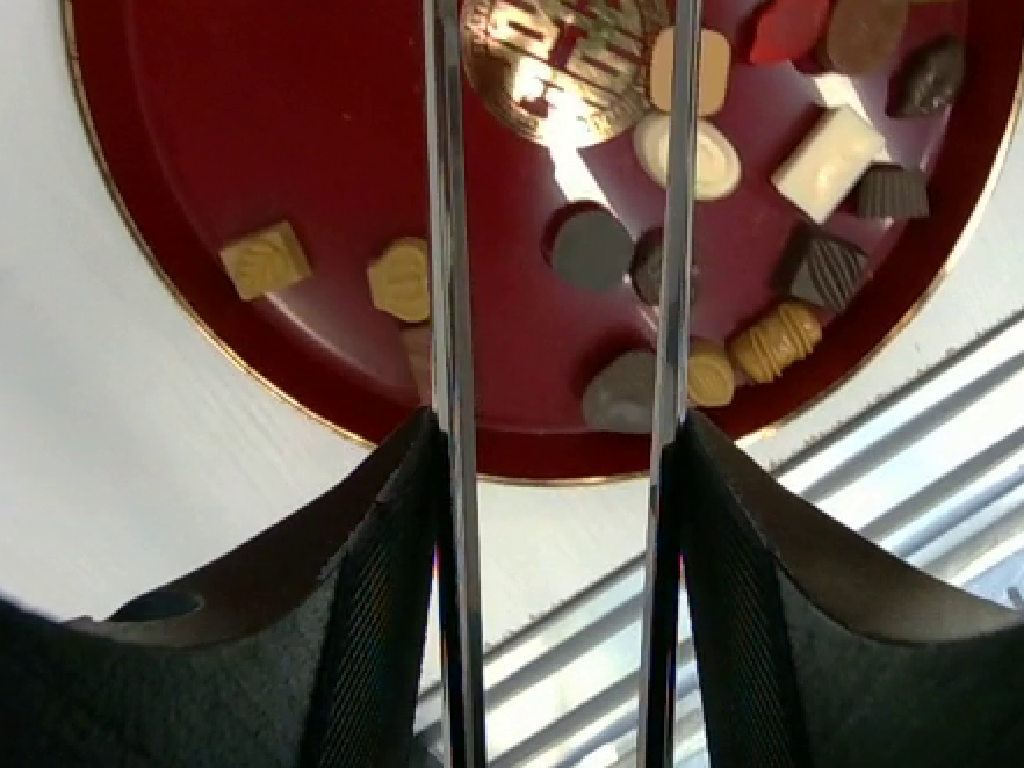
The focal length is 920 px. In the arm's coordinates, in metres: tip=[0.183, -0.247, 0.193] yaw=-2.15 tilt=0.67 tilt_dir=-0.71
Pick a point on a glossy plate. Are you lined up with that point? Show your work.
Glossy plate: pixel (242, 12)
Where the gripper would land if it went straight down: (510, 269)
Offset right in the image: about -0.084 m
Offset up in the image: about 0.085 m
Image right, in the arm's axes = (cos(yaw), sin(yaw)) = (cos(-2.15), sin(-2.15)) = (-0.547, -0.837)
Image up, in the arm's axes = (-sin(yaw), cos(yaw)) = (0.837, -0.547)
Move = offset right * image right + offset up * image up = -0.084 * (-0.547, -0.837) + 0.085 * (0.837, -0.547) = (0.117, 0.024) m
Goal = tip + move = (0.183, -0.247) + (0.117, 0.024) = (0.300, -0.223) m
Distance to move = sqrt(0.117^2 + 0.024^2) = 0.119 m
Lined up (within 0.02 m)? 0.119 >= 0.02, so no
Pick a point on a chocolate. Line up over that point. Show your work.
Chocolate: pixel (867, 24)
Where the gripper would land if it went straight down: (510, 269)
Offset right in the image: about 0.116 m
Offset up in the image: about 0.082 m
Image right, in the arm's axes = (cos(yaw), sin(yaw)) = (cos(-2.15), sin(-2.15)) = (-0.547, -0.837)
Image up, in the arm's axes = (-sin(yaw), cos(yaw)) = (0.837, -0.547)
Move = offset right * image right + offset up * image up = 0.116 * (-0.547, -0.837) + 0.082 * (0.837, -0.547) = (0.005, -0.142) m
Goal = tip + move = (0.183, -0.247) + (0.005, -0.142) = (0.188, -0.389) m
Distance to move = sqrt(0.005^2 + (-0.142)^2) = 0.142 m
Lined up before the move (within 0.02 m)? 0.142 >= 0.02, so no
